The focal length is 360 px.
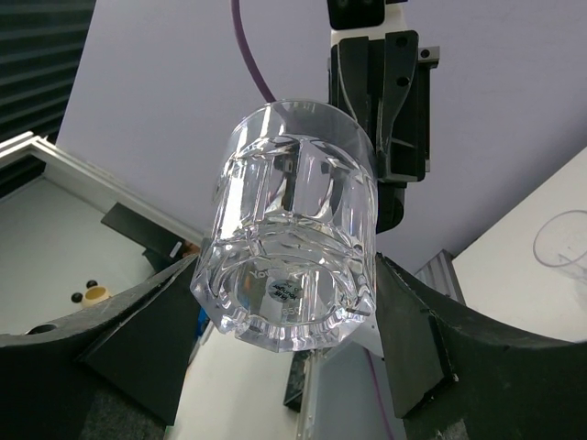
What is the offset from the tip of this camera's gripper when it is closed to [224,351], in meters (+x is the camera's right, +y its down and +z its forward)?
(-0.534, 0.924, 2.384)

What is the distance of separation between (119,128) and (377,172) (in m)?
0.76

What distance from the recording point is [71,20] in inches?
99.67

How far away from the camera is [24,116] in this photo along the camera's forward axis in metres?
2.62

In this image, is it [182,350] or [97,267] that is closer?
[182,350]

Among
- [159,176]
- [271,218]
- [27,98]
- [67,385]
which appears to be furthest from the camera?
[27,98]

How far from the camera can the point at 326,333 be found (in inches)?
5.58

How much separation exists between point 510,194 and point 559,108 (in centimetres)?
18.1

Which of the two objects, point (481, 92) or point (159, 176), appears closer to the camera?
point (481, 92)

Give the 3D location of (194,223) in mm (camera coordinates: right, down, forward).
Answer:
(-262, 12, 892)

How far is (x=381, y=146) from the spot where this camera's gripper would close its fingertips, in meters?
0.09

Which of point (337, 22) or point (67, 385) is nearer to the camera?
point (67, 385)

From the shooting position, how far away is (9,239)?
2790 mm

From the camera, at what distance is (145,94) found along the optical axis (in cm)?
73.9

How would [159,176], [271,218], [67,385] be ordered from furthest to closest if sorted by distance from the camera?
[159,176] > [271,218] > [67,385]

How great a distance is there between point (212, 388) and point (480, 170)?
2.21 metres

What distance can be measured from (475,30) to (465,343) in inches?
26.90

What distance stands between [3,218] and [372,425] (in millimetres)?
3369

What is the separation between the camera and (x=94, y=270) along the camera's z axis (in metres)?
2.92

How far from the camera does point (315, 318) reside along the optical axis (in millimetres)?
140

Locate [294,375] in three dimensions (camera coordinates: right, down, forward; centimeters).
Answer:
(-4.2, 115.8, 264.1)

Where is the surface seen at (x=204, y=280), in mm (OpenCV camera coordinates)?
(-34, 22, 127)

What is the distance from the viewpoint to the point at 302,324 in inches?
5.58

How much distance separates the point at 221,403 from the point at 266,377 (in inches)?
15.12

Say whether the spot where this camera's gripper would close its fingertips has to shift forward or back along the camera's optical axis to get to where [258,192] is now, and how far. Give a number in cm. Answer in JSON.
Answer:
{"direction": "back", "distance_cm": 2.0}

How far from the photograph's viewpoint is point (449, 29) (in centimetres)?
60.3

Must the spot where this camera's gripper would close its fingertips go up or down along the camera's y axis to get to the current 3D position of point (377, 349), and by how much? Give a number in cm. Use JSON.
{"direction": "down", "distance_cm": 18.3}
